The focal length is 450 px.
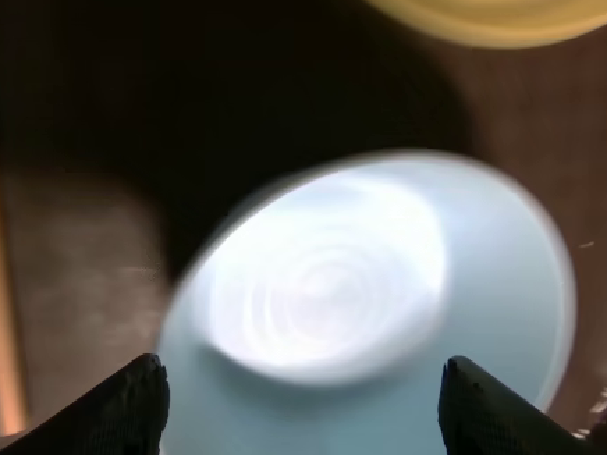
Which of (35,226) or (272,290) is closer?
(35,226)

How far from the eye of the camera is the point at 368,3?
5.36 inches

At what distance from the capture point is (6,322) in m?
0.13

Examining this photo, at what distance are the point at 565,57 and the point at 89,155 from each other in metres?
0.16

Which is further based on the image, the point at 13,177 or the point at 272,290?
the point at 272,290

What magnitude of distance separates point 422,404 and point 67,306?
5.22 inches

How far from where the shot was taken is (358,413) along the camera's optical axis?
175 mm

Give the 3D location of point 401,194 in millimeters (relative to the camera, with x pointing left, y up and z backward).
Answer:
(-34, 12, -158)

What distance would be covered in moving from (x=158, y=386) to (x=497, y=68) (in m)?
0.14

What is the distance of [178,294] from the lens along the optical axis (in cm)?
14.8

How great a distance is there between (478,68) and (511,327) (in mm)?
94

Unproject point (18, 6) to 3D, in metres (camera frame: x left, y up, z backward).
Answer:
(0.072, 0.056, -0.112)

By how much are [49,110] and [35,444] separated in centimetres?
9.2

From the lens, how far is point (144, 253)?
0.461ft

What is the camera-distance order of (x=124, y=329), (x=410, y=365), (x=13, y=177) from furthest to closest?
(x=410, y=365) > (x=124, y=329) > (x=13, y=177)

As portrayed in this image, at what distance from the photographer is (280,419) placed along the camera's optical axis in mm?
167

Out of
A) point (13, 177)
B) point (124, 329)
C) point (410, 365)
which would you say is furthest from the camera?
point (410, 365)

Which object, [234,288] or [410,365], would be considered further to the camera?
[410,365]

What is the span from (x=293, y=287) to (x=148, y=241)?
51mm

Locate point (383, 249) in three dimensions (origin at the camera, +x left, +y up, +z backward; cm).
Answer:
(-2.9, -0.8, -16.3)

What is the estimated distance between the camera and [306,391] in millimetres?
173

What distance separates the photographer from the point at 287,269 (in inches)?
6.11

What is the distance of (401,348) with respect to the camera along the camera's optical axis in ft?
0.59
